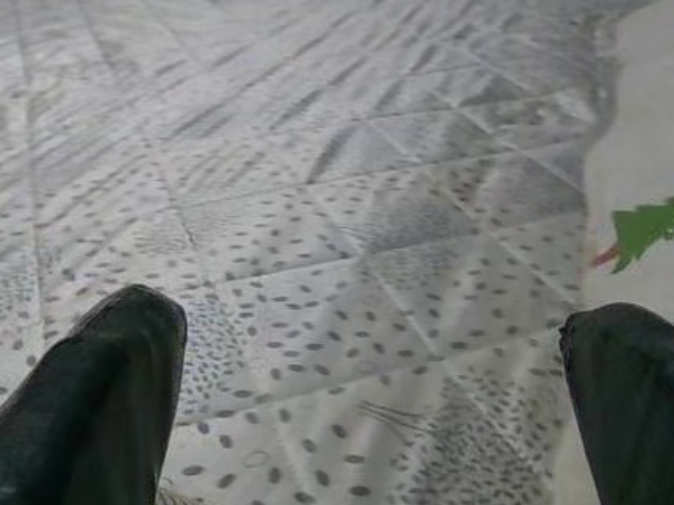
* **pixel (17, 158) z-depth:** 54.0 centimeters
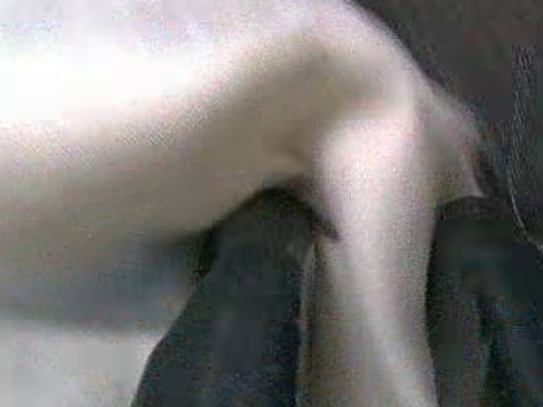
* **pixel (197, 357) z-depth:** 6.3 centimeters
